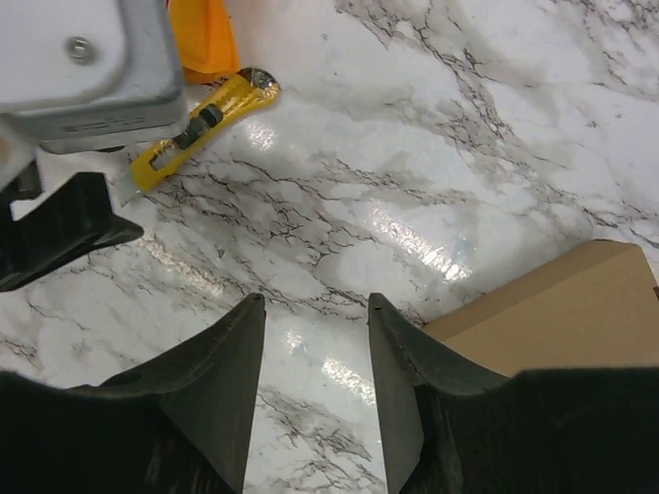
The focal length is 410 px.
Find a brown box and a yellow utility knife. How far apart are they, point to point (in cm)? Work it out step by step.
Brown box: at (584, 311), depth ≈ 26.4 cm
Yellow utility knife: at (250, 90), depth ≈ 29.5 cm
Gap in the image plane ≈ 27.6 cm
Depth gap = 29.5 - 26.4 = 3.1 cm
Distance = sqrt(gap in the image plane^2 + depth gap^2) = sqrt(27.6^2 + 3.1^2) = 27.8 cm
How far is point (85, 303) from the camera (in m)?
0.322
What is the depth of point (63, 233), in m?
0.140
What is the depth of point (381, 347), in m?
0.118
